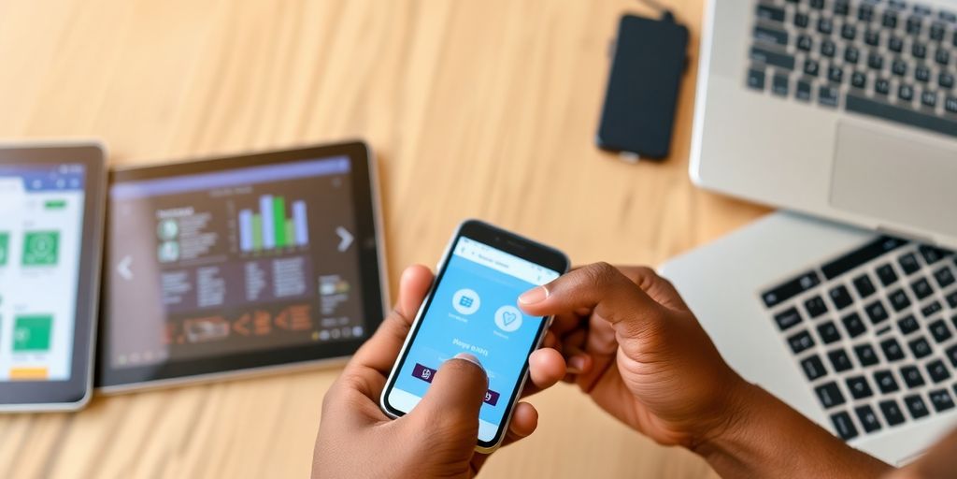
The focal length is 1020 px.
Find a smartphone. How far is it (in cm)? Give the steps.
Pixel: (478, 323)
Endpoints: (397, 416), (514, 235)
Size in the image = √((514 - 397)² + (416 - 235)²) = 216 px
Real size ≈ 14.2 cm
Depth = focal length · real size / size in the image = 1020 · 14.2 / 216 = 67.1 cm
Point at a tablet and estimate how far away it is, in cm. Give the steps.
Pixel: (240, 267)
Endpoints: (103, 318), (375, 217)
Size in the image = √((375 - 103)² + (318 - 217)²) = 290 px
Real size ≈ 21.1 cm
Depth = focal length · real size / size in the image = 1020 · 21.1 / 290 = 74.2 cm
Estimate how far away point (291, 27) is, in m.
0.813
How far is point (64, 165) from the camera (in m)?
0.748
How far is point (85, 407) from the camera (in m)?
0.717
